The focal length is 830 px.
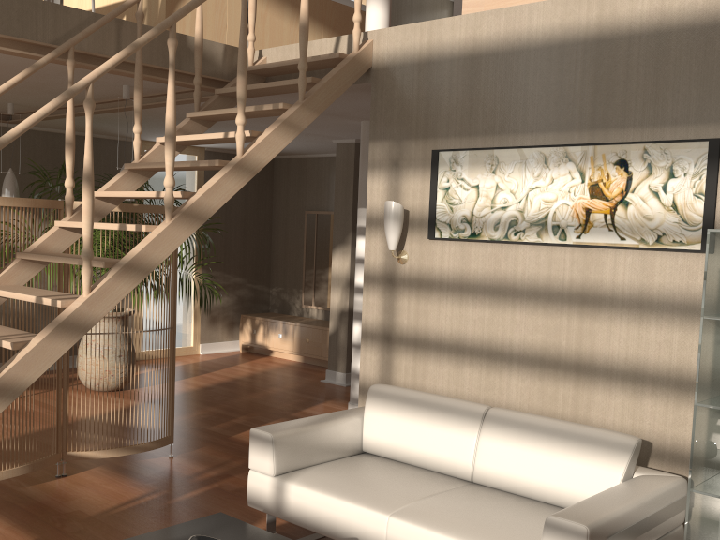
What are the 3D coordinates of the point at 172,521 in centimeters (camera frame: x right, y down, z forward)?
(-97, 130, 425)

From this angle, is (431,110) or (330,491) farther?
(431,110)

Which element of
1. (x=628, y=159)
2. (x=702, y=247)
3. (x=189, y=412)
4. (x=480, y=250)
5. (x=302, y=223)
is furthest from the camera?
(x=302, y=223)

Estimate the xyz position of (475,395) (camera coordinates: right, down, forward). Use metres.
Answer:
(0.62, 0.67, 4.42)

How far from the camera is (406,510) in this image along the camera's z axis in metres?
3.43

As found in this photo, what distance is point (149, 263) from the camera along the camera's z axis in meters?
3.84

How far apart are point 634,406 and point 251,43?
3.29 meters

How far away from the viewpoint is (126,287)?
148 inches

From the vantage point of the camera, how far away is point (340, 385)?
8.14m

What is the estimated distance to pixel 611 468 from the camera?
3405 mm

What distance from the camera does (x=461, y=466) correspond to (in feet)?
12.7

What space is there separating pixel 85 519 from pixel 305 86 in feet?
8.36

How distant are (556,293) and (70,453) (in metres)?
2.98

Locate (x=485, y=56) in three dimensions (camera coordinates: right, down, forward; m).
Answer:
(0.65, -1.11, 4.37)

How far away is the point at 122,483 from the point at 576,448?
2712 millimetres

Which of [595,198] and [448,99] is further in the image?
[448,99]

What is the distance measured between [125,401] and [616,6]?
5046 millimetres

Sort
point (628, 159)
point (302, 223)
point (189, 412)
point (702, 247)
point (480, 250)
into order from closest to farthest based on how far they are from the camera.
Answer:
point (702, 247) < point (628, 159) < point (480, 250) < point (189, 412) < point (302, 223)

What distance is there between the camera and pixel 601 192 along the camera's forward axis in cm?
393

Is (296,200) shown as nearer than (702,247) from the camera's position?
No

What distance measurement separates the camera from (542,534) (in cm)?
291

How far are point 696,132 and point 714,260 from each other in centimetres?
84

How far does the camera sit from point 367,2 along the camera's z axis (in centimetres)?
660
